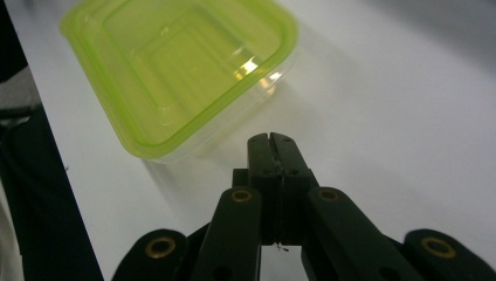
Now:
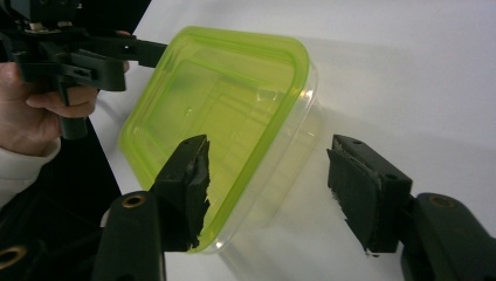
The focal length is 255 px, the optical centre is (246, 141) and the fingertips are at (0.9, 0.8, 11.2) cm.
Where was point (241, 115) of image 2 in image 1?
[212, 61]
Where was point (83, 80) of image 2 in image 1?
out of view
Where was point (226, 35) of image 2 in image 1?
out of view
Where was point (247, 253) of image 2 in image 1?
[177, 174]
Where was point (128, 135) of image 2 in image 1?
[76, 19]
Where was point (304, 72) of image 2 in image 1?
[288, 49]
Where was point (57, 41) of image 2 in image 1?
out of view
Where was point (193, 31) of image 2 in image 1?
out of view
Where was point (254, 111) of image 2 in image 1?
[226, 63]
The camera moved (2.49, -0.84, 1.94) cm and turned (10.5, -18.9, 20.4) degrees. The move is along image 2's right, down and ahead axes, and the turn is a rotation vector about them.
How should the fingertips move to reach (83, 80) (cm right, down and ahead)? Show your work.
Same point in image 1: out of view, so can't triangulate
Depth ≈ 18.7 cm
Right of the camera = (x - centre x) · depth / focal length = (83 - 246) · 18.7 / 255 = -12.0 cm
Down from the camera = (y - centre y) · depth / focal length = (80 - 141) · 18.7 / 255 = -4.5 cm
From the fingertips = (right, down, depth) - fingertips = (-12.0, -4.5, 18.7) - (0.9, 0.8, 11.2) = (-12.9, -5.3, 7.5) cm
Between the fingers? no
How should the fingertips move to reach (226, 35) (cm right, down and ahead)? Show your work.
Same point in image 1: out of view, so can't triangulate
Depth ≈ 15.6 cm
Right of the camera = (x - centre x) · depth / focal length = (226 - 246) · 15.6 / 255 = -1.2 cm
Down from the camera = (y - centre y) · depth / focal length = (35 - 141) · 15.6 / 255 = -6.5 cm
From the fingertips = (right, down, depth) - fingertips = (-1.2, -6.5, 15.6) - (0.9, 0.8, 11.2) = (-2.1, -7.3, 4.4) cm
Between the fingers? no
